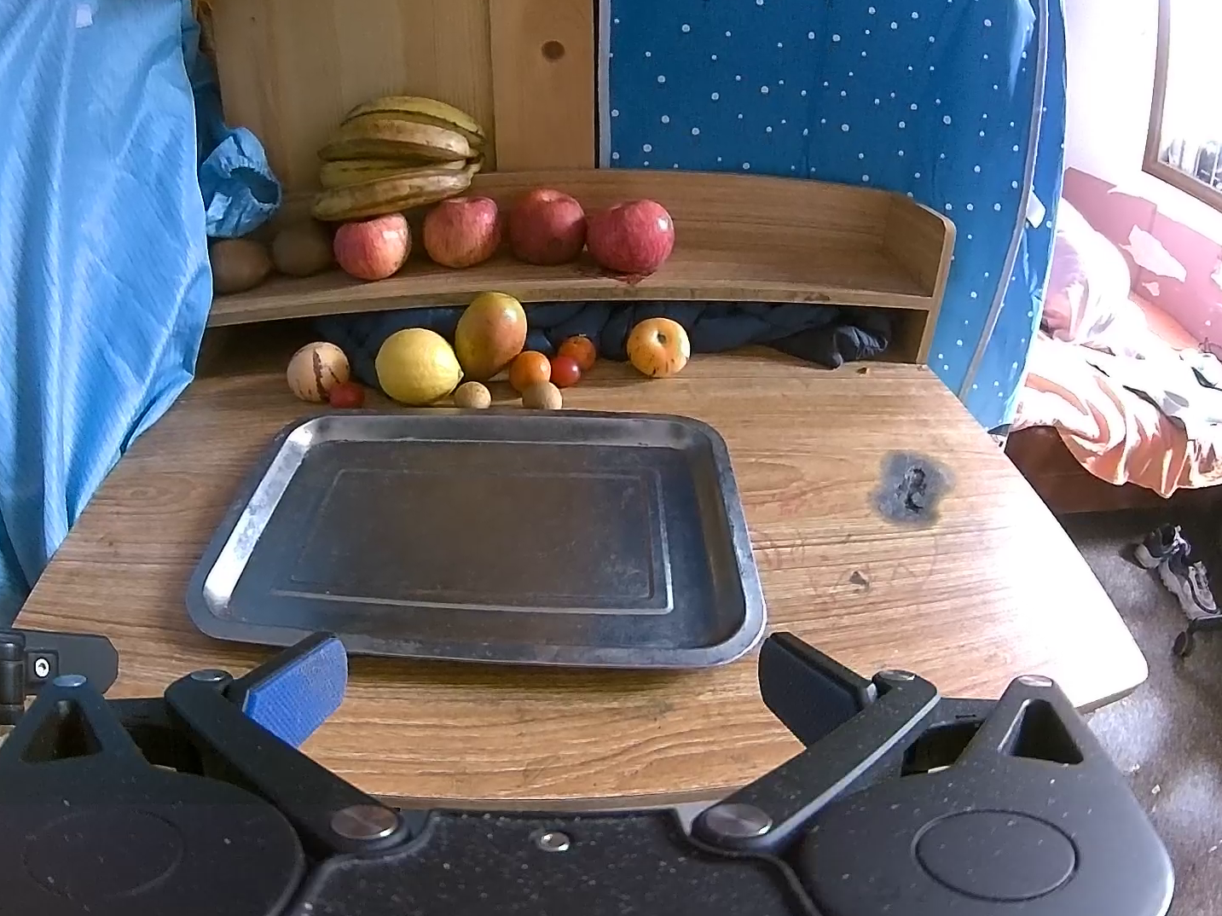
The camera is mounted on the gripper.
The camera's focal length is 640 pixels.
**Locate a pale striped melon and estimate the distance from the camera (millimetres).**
column 318, row 369, 455 millimeters

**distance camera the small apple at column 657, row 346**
roughly 466 millimeters

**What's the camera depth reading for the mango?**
roughly 449 millimeters

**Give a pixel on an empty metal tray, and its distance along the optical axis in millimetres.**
column 732, row 511, 348 millimeters

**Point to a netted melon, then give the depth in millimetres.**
This photo doesn't show any netted melon.

